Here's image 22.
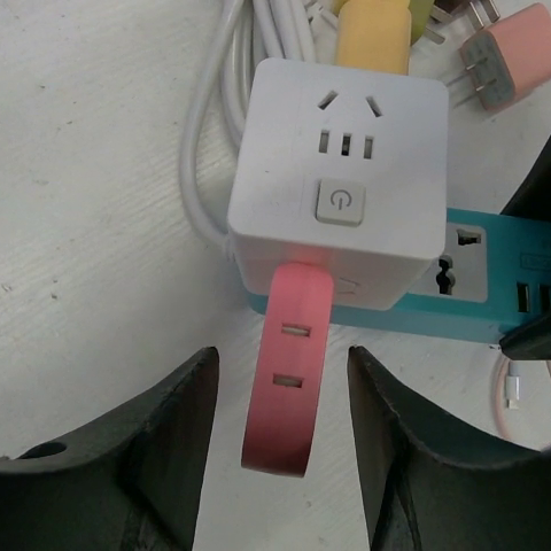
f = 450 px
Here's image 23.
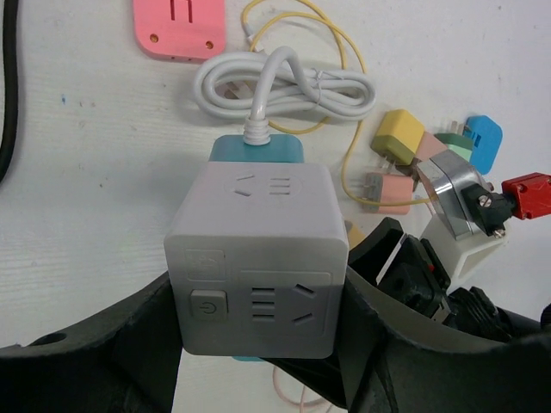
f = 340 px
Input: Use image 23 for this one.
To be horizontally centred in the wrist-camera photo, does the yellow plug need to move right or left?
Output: left
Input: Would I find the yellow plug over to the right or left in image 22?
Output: right
